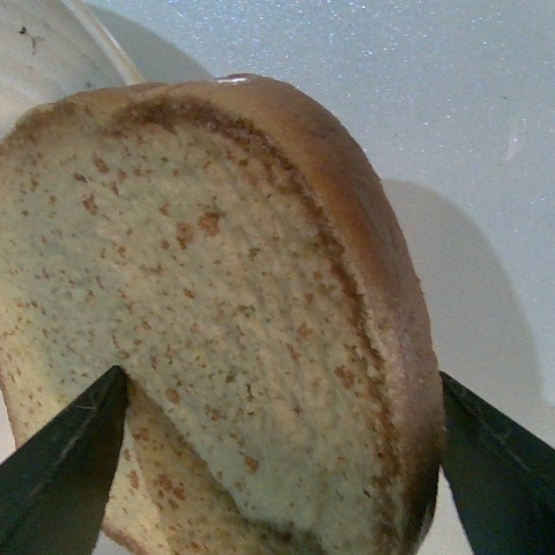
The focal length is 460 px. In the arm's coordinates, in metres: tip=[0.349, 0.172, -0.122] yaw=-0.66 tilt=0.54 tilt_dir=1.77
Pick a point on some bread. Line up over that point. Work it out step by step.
Bread: pixel (215, 312)
Going straight down, the gripper lands at: (275, 386)
Offset right in the picture ~ -0.004 m
Offset up in the picture ~ 0.021 m
Picture right, in the arm's axes = (cos(yaw), sin(yaw)) = (cos(-0.66), sin(-0.66)) = (0.790, -0.613)
Picture up, in the arm's axes = (-sin(yaw), cos(yaw)) = (0.613, 0.790)
Move = offset right * picture right + offset up * picture up = -0.004 * (0.790, -0.613) + 0.021 * (0.613, 0.790) = (0.010, 0.019) m
Goal = tip + move = (0.349, 0.172) + (0.010, 0.019) = (0.359, 0.191) m
Length of the move = sqrt(0.010**2 + 0.019**2) = 0.021 m
Lined up to begin with (within 0.02 m)? 0.021 >= 0.02, so no
